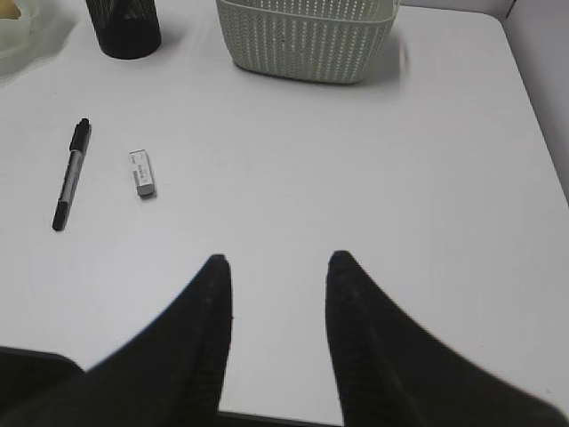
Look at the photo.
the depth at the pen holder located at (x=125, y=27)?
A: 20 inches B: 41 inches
A
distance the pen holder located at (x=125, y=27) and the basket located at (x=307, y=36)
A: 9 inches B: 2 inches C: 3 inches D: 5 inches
A
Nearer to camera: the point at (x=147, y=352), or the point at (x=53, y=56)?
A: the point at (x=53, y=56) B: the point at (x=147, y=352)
B
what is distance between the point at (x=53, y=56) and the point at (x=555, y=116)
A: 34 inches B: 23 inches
B
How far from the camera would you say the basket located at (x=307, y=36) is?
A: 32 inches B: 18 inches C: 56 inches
B
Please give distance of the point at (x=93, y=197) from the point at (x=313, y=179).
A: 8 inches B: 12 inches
A
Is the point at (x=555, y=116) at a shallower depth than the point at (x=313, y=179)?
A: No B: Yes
A
